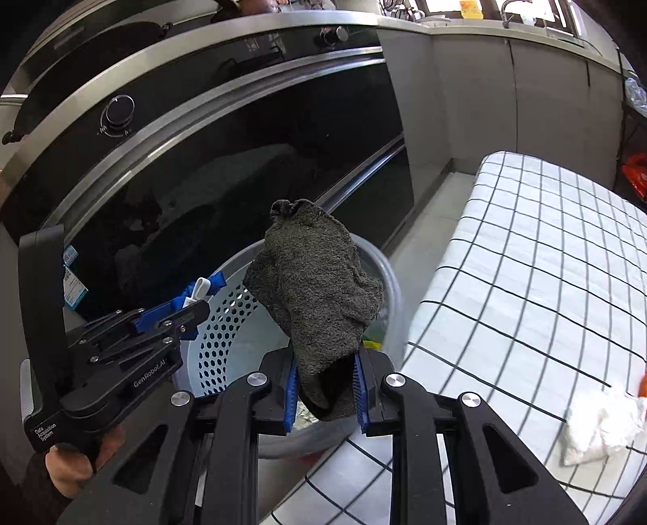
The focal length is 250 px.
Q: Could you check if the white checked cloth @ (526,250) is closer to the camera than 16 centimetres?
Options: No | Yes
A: No
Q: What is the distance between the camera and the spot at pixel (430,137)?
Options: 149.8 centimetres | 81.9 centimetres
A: 81.9 centimetres
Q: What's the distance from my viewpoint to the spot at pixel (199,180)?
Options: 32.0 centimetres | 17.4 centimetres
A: 32.0 centimetres
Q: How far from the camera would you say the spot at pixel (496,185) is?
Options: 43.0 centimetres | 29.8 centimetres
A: 29.8 centimetres
